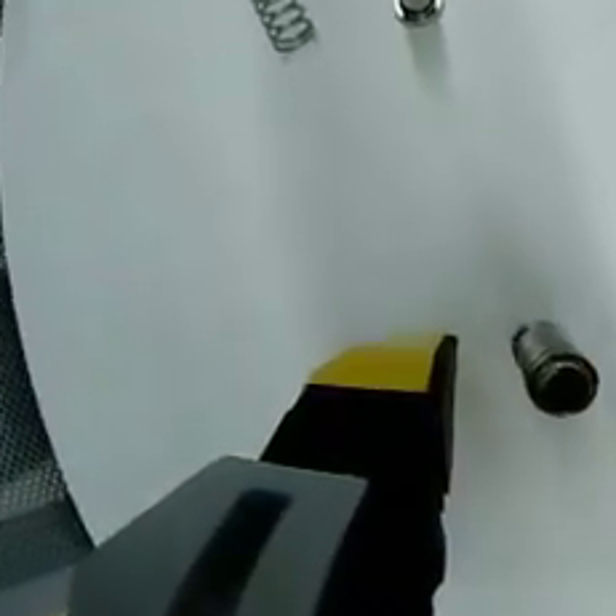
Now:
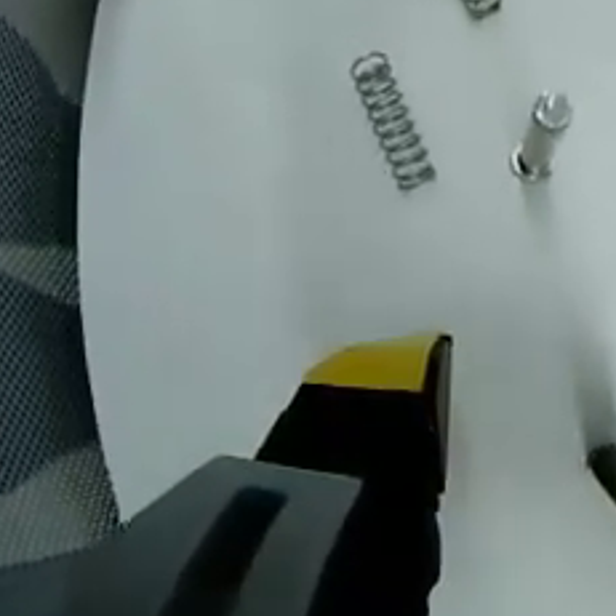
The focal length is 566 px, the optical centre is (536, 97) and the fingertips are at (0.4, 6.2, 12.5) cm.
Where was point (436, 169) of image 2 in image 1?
[316, 28]
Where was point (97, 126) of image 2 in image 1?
[13, 69]
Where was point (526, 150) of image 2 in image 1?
out of view
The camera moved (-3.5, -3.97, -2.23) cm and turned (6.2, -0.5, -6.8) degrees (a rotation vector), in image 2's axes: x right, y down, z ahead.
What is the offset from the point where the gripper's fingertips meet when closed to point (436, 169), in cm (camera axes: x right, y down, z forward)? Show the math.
Match in image 1: (316, 28)
Lens distortion: too large to triangulate
Depth ≈ 21.1 cm
Right of the camera = (x − centre x) × depth / focal length = (436 − 536) × 21.1 / 566 = -3.7 cm
Down from the camera = (y − centre y) × depth / focal length = (169 − 97) × 21.1 / 566 = 2.7 cm
From the fingertips = (right, down, depth) − fingertips = (-3.7, 2.7, 21.1) − (0.4, 6.2, 12.5) = (-4.1, -3.5, 8.6) cm
Between the fingers? no
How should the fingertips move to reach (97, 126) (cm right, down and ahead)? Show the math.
Match in image 1: (13, 69)
Lens distortion: too large to triangulate
Depth ≈ 19.8 cm
Right of the camera ≈ -19.8 cm
Down from the camera ≈ 1.3 cm
From the fingertips = (right, down, depth) − fingertips = (-19.8, 1.3, 19.8) − (0.4, 6.2, 12.5) = (-20.2, -4.9, 7.3) cm
Between the fingers? no
